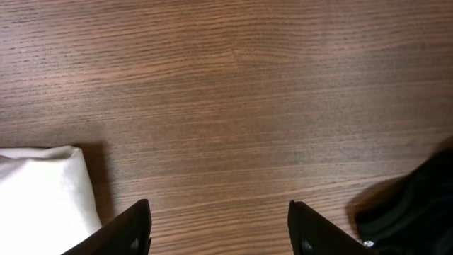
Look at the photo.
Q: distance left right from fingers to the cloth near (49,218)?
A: 14.7 centimetres to the left
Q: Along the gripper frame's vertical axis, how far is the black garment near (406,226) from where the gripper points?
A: 10.6 centimetres down
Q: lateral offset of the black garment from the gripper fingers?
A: 17.5 centimetres to the right
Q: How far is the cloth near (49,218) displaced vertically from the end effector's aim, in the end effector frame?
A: 7.9 centimetres down
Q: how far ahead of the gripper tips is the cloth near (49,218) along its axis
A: Around 6.9 centimetres
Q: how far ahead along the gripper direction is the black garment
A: Around 8.9 centimetres
